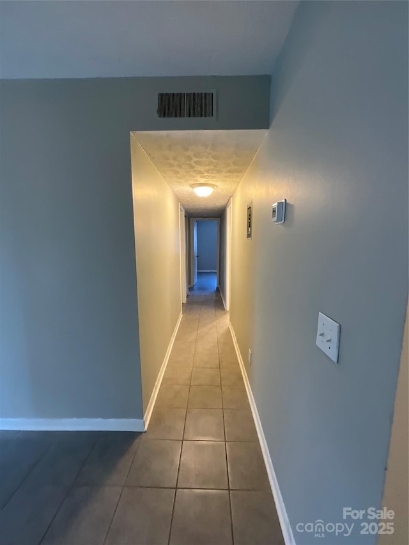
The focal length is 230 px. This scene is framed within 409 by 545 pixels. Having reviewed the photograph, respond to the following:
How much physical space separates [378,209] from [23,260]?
1962mm

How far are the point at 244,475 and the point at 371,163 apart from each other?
1701mm

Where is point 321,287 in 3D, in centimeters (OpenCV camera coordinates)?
(39, 5, 79)

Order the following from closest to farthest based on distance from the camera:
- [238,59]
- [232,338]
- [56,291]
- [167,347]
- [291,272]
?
[291,272] → [238,59] → [56,291] → [167,347] → [232,338]

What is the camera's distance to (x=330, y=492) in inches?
28.5

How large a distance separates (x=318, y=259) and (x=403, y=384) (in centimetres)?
44

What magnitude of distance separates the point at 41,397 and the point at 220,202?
372 centimetres

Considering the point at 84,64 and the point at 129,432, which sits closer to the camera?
the point at 84,64

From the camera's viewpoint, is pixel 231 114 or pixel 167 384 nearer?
pixel 231 114

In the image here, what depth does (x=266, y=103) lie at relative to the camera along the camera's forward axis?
1460mm

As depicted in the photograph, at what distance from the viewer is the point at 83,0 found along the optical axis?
0.99 meters

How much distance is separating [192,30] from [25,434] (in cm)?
275

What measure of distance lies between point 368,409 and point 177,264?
340 centimetres

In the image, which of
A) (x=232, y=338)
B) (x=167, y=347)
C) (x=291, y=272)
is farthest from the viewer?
(x=232, y=338)

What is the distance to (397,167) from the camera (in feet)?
1.50

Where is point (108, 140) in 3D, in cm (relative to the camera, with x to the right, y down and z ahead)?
(-62, -85, 150)

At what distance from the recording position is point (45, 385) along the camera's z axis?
5.68ft

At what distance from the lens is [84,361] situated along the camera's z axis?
1701mm

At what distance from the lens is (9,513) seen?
1223mm

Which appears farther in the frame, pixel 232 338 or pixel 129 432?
pixel 232 338

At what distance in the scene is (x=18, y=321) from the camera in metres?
1.66

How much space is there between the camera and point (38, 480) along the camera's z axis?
1394 mm

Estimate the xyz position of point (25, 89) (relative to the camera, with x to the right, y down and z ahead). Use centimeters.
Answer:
(-113, -115, 148)
